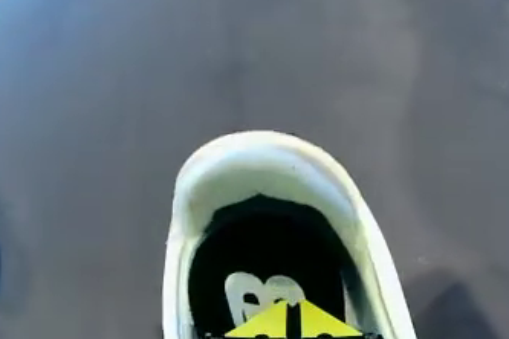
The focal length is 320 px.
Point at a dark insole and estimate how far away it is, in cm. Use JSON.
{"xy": [265, 238], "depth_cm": 10.5}
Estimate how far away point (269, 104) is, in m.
0.216
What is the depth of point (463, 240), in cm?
18.7
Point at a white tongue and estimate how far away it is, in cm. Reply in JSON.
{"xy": [252, 293], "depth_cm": 10.8}
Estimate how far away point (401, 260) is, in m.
0.185
